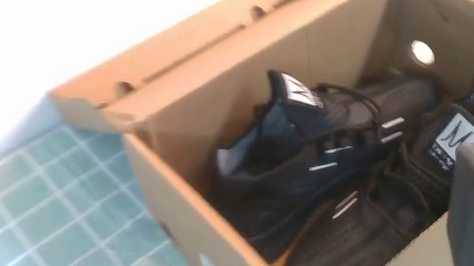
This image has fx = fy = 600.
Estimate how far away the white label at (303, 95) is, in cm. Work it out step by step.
Real size ≈ 3.5 cm
Edges: (285, 84), (320, 107)
Size in the image = sqrt((320 - 285)^2 + (107 - 84)^2) = 42 px
Depth = focal length * real size / size in the image = 600 * 3.5 / 42 = 50.0 cm
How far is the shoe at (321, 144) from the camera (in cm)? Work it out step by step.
Real size ≈ 10.2 cm
Edges: (271, 94), (355, 177)
Size in the image = sqrt((355 - 271)^2 + (177 - 94)^2) = 118 px
Depth = focal length * real size / size in the image = 600 * 10.2 / 118 = 51.9 cm
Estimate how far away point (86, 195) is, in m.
0.576
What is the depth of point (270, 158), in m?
0.522
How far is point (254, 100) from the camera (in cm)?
54.1
